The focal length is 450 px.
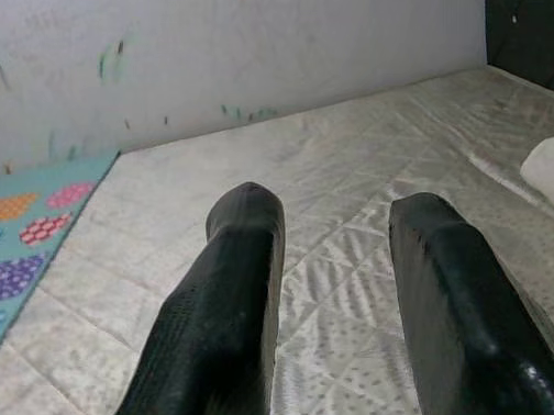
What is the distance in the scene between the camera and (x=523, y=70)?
112.8cm

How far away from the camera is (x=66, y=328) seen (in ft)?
2.414

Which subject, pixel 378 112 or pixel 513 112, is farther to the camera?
pixel 378 112

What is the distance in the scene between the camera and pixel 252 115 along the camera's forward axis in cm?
135.5

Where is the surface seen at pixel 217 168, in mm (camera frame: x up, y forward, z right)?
(97, 1120, -147)

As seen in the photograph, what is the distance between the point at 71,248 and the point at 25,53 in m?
0.636

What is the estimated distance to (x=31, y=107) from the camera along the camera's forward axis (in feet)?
4.295

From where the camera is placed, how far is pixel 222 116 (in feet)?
4.434

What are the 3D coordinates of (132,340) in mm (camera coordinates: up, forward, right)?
(-192, 671, -208)

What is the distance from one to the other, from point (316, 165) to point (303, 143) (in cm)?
13.7

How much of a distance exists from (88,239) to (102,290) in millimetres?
205

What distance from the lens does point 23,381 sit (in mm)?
661

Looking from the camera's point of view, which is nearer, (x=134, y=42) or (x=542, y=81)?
(x=542, y=81)

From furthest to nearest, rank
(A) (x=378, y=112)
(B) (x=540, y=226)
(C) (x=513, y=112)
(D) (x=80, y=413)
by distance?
(A) (x=378, y=112) → (C) (x=513, y=112) → (B) (x=540, y=226) → (D) (x=80, y=413)

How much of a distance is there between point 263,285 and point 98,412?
0.605 meters

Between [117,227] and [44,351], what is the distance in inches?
12.78

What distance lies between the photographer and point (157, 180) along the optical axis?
1.142 metres

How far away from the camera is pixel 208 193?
3.326 feet

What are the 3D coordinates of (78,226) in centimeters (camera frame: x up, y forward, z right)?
(-4.1, 102.2, -43.7)

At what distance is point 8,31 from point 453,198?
1.198 metres

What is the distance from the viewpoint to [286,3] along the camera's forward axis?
1.210m

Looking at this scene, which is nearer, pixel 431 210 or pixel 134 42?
pixel 431 210

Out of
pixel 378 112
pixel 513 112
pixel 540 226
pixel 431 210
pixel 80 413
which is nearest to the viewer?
pixel 431 210
